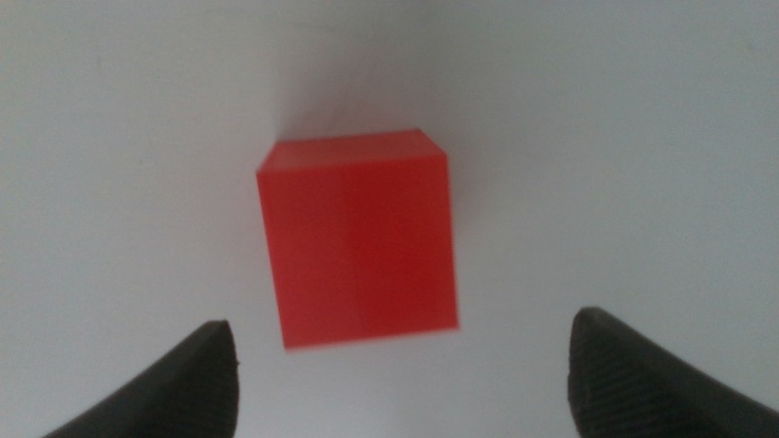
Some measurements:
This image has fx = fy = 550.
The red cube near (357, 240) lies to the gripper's left.
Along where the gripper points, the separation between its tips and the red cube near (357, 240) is 2.7 centimeters.
